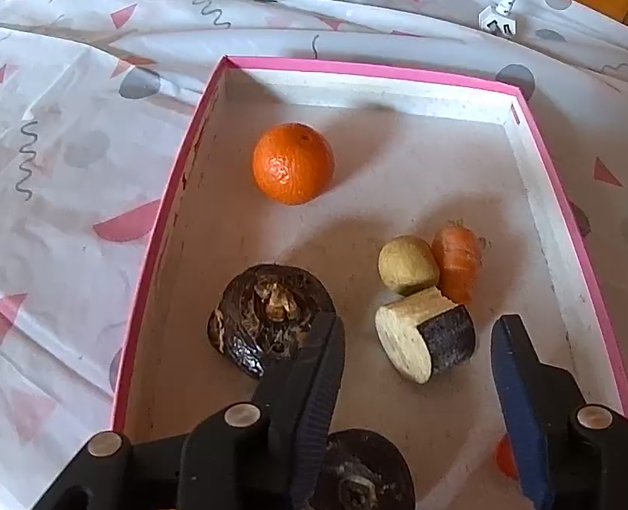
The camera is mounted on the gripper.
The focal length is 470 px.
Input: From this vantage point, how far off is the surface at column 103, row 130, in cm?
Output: I'd say 26.6 centimeters.
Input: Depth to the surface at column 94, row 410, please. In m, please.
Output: Close to 0.172 meters.
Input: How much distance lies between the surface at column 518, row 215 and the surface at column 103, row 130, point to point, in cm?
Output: Around 25.1 centimeters.
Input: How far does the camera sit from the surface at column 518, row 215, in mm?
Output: It's roughly 237 millimeters from the lens.
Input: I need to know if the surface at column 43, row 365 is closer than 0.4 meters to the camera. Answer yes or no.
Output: yes
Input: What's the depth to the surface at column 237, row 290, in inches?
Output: I'd estimate 7.0 inches.
